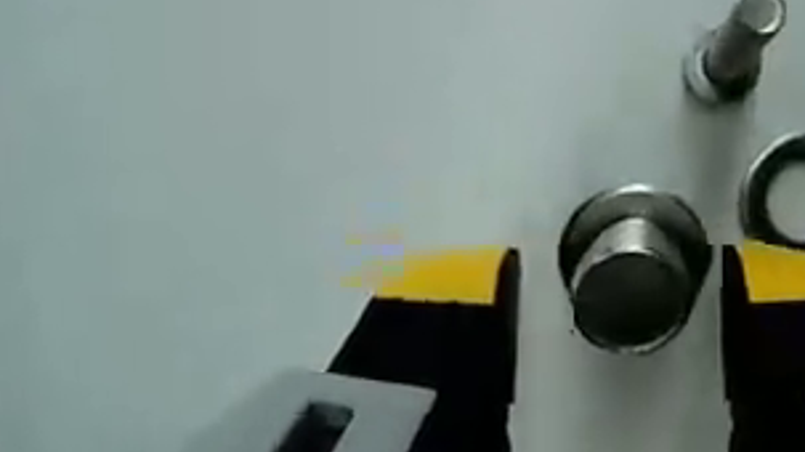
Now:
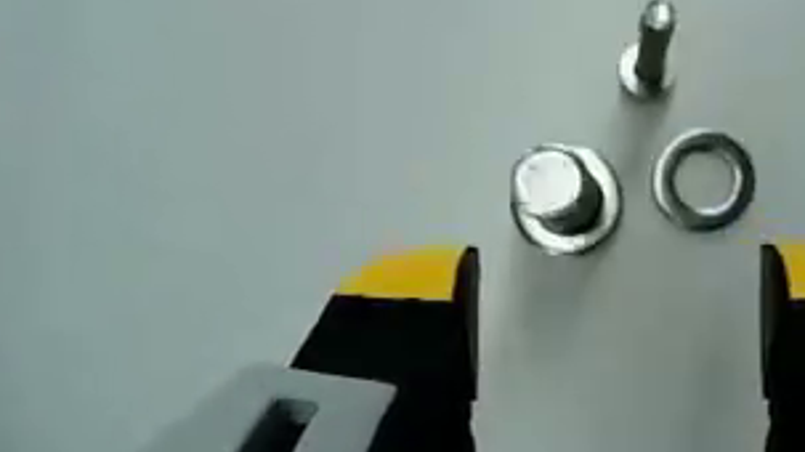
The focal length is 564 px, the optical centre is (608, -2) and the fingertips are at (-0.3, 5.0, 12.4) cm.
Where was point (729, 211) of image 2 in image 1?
out of view
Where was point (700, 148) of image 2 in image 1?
[795, 157]
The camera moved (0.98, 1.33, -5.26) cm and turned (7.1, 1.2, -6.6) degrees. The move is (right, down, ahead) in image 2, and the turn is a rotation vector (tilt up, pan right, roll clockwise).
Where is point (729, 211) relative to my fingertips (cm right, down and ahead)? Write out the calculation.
Same point in image 1: out of view, so can't triangulate
Depth by eye ~ 18.5 cm
Right of the camera ~ 4.2 cm
Down from the camera ~ 7.5 cm
Offset = (right, down, depth) - fingertips = (4.2, 7.5, 18.5) - (-0.3, 5.0, 12.4) = (4.5, 2.5, 6.1) cm
If I closed now, would that point be between the fingertips? no
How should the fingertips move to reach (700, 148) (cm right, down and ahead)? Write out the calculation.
Same point in image 1: (795, 157)
Lens distortion: significant, but it mostly cancels in the depth
With the camera's turn undone = (795, 157) rotated by (-7.1, -1.2, 6.6) degrees = (766, 255)
Disparity in y = 255 - 148 = 107 px
Pixels from centre = 255 - (-2) = 257 px
Depth = (focal length * move down - pixels from centre * move ahead) / disparity = (564 * 1.33 - 257 * (-5.26)) / 107 = (750.12 - (-1351.82)) / 107 = 2101.94 / 107 = 19.6 cm
Right of the camera ~ 3.3 cm
Down from the camera ~ 5.4 cm
Offset = (right, down, depth) - fingertips = (3.3, 5.4, 19.6) - (-0.3, 5.0, 12.4) = (3.6, 0.4, 7.2) cm
If I closed now, would that point be between the fingertips? no
